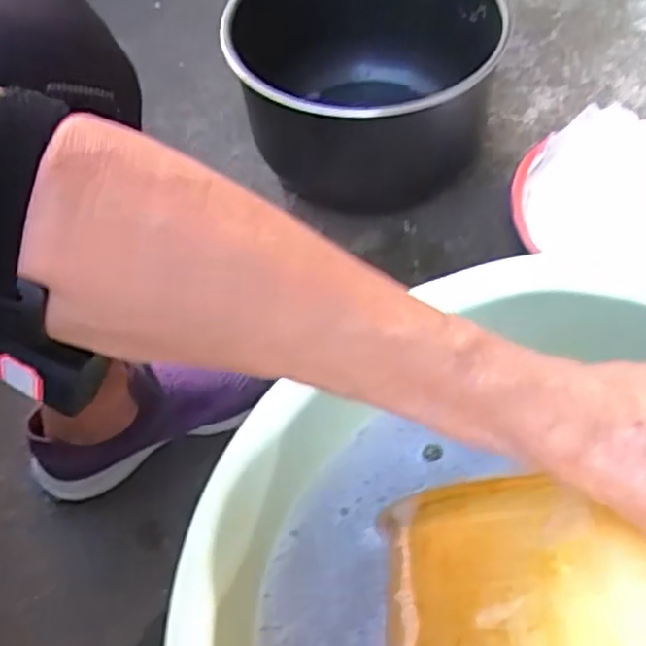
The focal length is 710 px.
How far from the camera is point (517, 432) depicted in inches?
9.09

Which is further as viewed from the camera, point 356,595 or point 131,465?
point 131,465

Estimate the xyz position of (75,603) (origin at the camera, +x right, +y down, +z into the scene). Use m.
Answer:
(-0.208, 0.235, 0.619)

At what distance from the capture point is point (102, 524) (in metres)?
0.65

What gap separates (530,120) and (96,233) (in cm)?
59.4

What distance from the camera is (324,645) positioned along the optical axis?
0.36 m

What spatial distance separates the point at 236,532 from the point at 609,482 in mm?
191

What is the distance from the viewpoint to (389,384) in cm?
23.5

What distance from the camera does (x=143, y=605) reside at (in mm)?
610

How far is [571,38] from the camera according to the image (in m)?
0.78

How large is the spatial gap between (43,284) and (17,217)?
0.068ft

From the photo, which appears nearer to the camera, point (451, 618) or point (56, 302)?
point (56, 302)

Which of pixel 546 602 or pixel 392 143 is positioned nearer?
pixel 546 602

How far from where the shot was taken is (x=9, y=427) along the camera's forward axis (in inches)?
28.00

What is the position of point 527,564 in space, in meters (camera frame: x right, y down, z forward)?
(0.074, 0.088, 0.265)

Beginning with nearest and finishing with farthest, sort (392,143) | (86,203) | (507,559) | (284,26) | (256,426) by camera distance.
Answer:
(86,203) < (507,559) < (256,426) < (392,143) < (284,26)

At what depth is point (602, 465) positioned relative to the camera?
227mm

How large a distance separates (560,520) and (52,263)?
196mm

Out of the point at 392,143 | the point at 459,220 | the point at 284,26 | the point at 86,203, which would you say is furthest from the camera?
the point at 284,26

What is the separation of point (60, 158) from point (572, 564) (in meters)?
0.22

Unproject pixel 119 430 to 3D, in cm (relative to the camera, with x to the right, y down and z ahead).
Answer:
(-16.9, 8.8, 60.0)

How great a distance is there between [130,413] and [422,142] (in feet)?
1.07

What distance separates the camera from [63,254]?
0.21 meters
